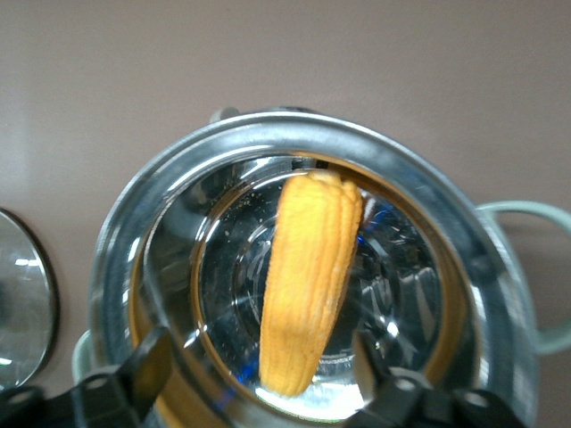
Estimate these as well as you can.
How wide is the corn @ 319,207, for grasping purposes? 0.047 m
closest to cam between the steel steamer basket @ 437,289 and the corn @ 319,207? the corn
